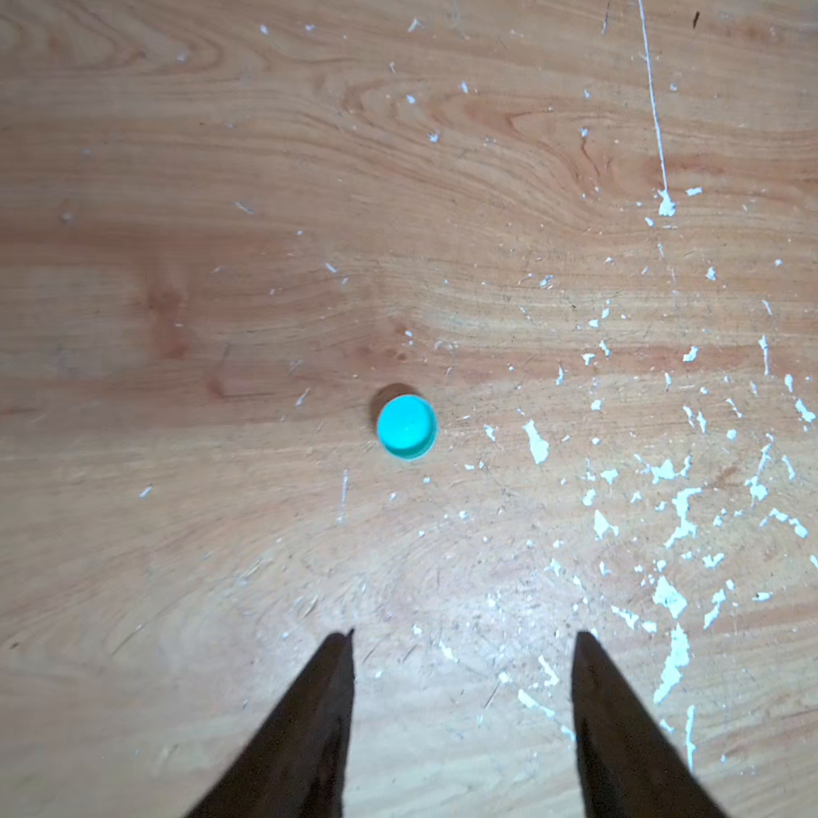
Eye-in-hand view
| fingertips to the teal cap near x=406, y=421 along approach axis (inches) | 4.4 |
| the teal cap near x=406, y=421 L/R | left |
